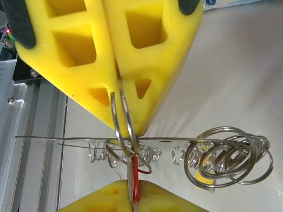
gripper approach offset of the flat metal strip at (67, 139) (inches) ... 5.8
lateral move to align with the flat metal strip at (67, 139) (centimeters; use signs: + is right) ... -7.9
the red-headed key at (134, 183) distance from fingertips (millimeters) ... 19
